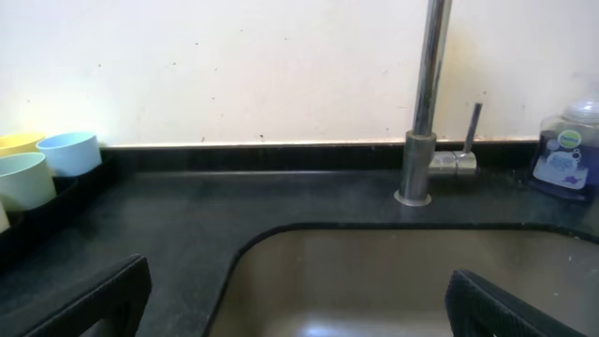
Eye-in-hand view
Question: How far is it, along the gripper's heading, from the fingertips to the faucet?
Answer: It's 27.7 cm.

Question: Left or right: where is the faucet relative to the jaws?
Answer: Pretty sure it's right.

